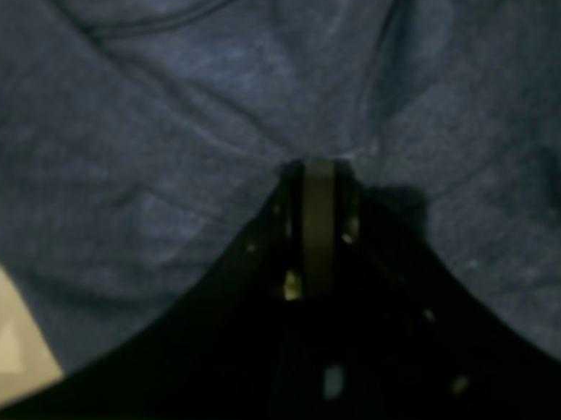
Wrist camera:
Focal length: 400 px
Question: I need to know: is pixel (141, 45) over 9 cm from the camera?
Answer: yep

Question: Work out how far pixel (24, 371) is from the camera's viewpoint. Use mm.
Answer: 134 mm

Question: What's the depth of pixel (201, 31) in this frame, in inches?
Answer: 4.4 in

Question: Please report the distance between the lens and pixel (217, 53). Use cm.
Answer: 11.1 cm

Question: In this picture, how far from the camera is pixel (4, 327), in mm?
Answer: 131 mm

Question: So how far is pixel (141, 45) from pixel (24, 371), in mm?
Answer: 103 mm

